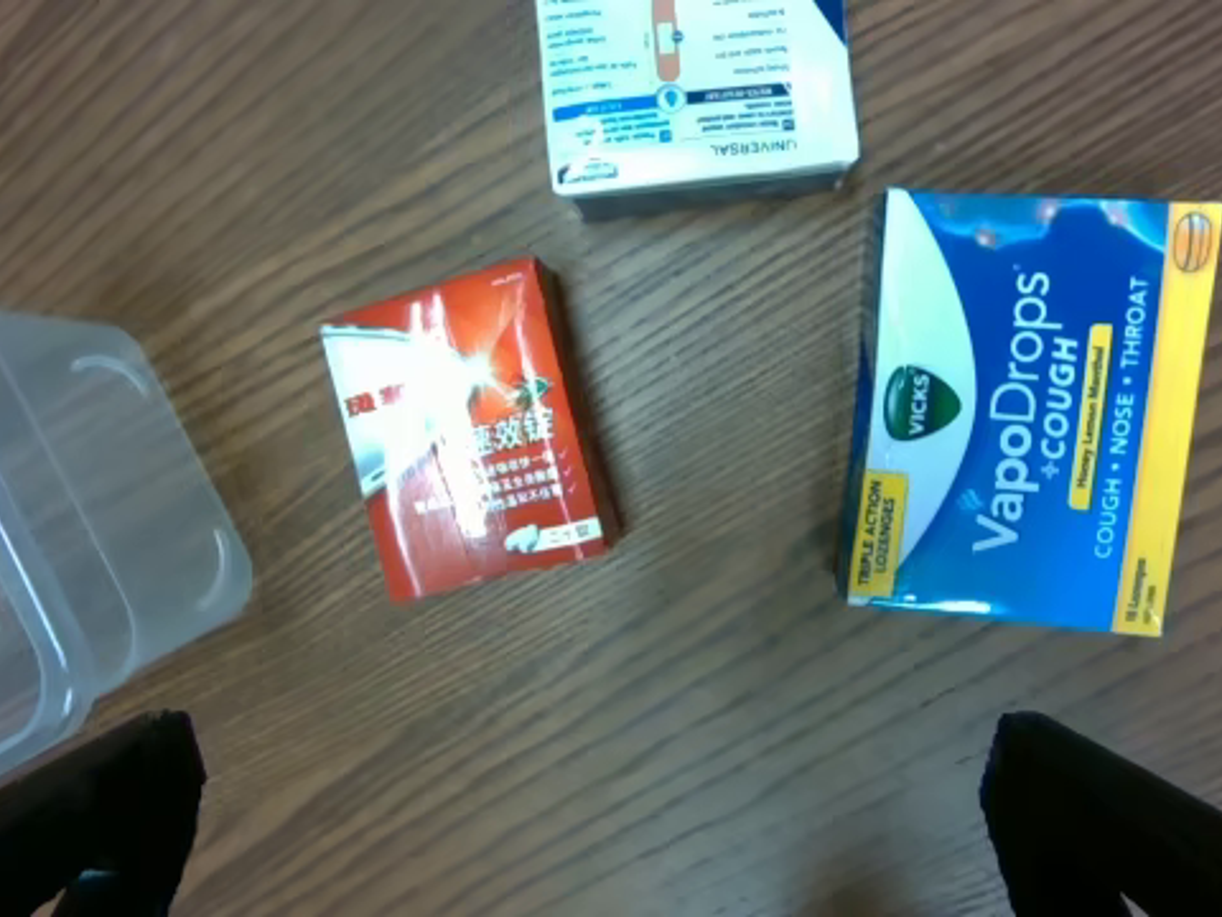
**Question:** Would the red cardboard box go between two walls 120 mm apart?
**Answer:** Yes.

